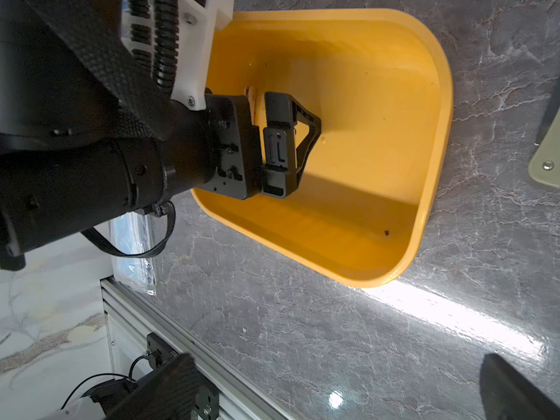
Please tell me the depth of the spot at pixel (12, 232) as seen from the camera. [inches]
Approx. 5.6 in.
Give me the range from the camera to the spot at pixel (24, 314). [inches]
Approx. 27.2 in.
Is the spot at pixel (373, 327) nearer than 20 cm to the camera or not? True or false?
False.
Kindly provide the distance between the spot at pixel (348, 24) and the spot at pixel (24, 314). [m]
Approx. 0.808 m.
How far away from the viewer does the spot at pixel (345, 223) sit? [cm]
Approx. 26.2 cm.
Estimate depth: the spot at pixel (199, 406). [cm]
Approx. 52.5 cm.
